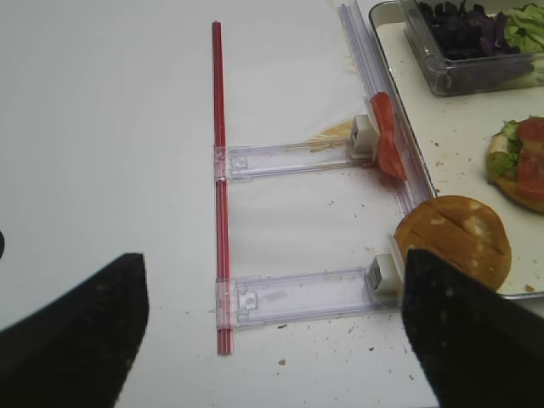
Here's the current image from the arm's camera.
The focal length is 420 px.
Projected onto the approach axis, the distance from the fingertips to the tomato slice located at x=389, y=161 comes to 24.1 centimeters.
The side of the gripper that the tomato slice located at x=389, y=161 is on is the right.
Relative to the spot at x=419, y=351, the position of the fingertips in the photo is higher.
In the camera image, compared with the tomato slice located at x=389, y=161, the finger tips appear lower.
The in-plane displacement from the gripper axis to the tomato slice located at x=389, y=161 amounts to 10.3 centimeters right and 4.4 centimeters down.
